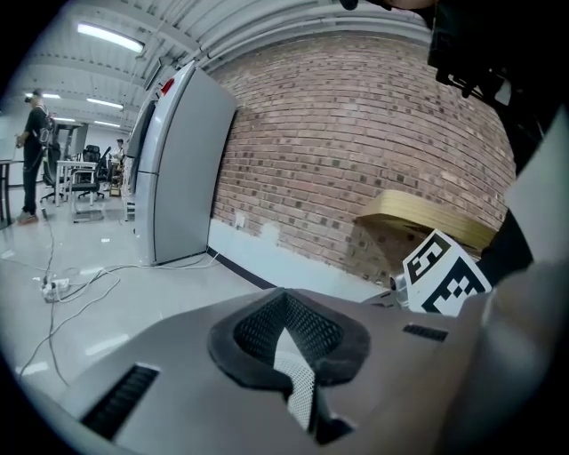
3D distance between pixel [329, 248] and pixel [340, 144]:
644 mm
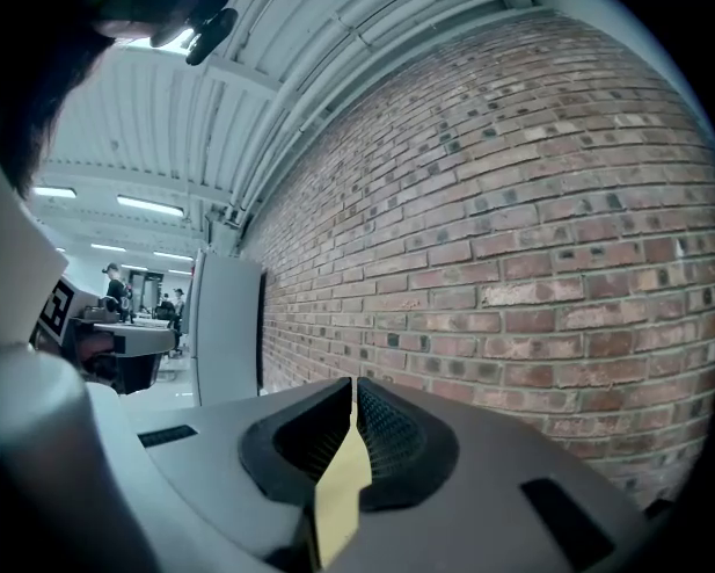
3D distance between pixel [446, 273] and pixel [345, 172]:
751 mm
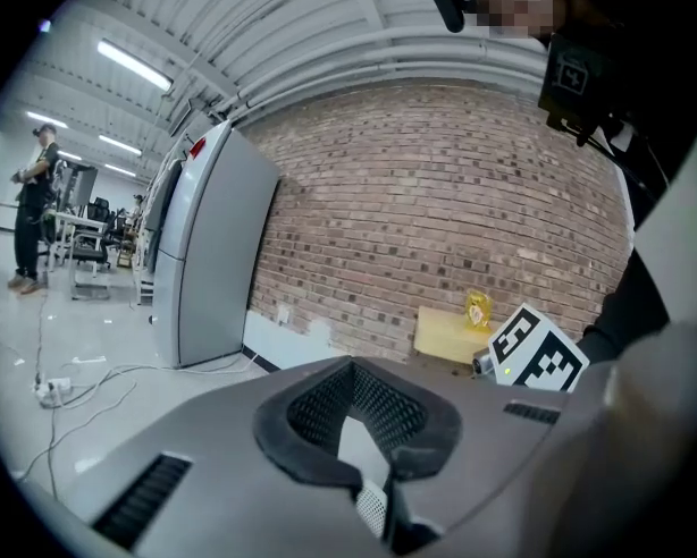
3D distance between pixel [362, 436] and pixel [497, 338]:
960 mm
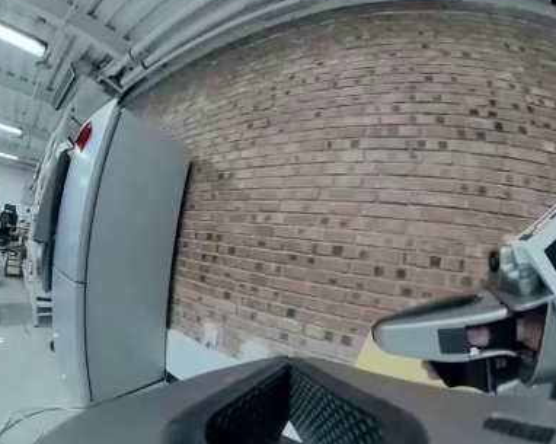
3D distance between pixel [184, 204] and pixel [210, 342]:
864 mm
